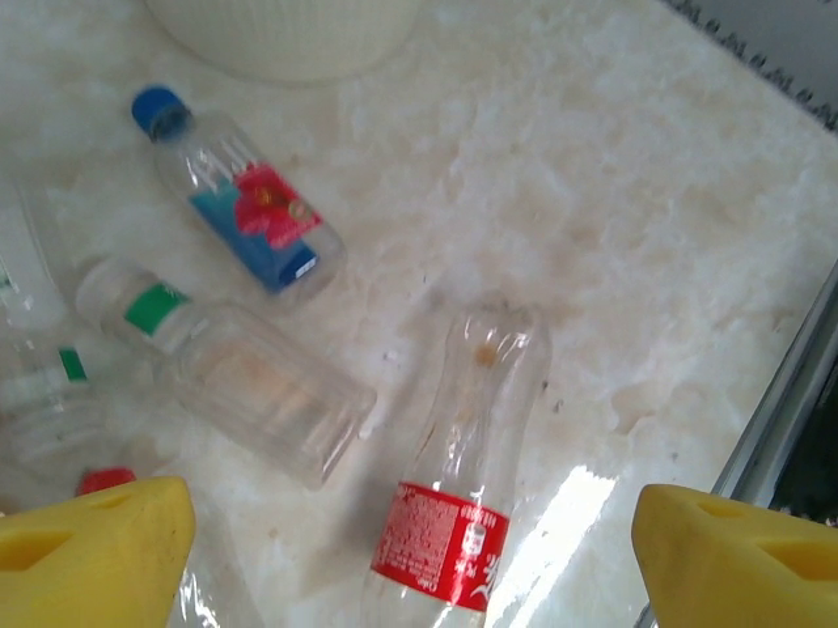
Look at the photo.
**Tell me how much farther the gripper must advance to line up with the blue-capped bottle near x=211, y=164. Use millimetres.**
224 mm

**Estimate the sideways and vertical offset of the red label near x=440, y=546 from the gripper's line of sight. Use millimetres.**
right: 13 mm and down: 128 mm

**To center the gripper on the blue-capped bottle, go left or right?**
left

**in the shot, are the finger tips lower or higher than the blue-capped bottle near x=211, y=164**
lower

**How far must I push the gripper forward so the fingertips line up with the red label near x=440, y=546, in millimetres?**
99 mm

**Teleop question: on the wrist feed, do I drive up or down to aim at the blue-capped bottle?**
up

